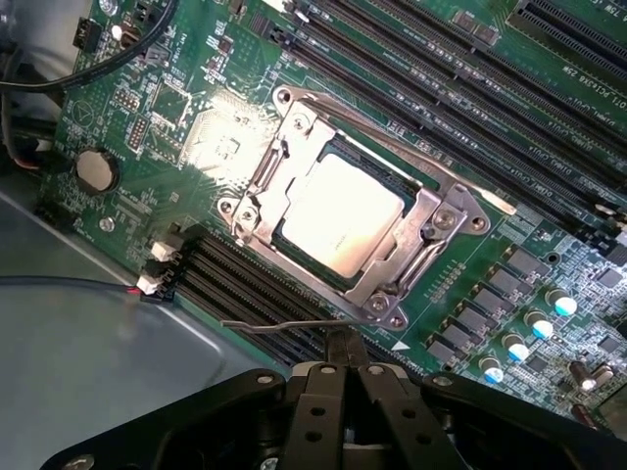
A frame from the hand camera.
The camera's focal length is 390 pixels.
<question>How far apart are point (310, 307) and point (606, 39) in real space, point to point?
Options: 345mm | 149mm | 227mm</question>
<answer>149mm</answer>
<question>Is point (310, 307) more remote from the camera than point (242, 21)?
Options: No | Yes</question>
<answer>Yes</answer>
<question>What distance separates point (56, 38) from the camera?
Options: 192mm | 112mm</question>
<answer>192mm</answer>
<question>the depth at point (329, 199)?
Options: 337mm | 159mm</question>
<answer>159mm</answer>
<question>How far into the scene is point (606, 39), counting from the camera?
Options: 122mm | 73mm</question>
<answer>122mm</answer>
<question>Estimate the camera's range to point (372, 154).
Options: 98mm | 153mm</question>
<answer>153mm</answer>
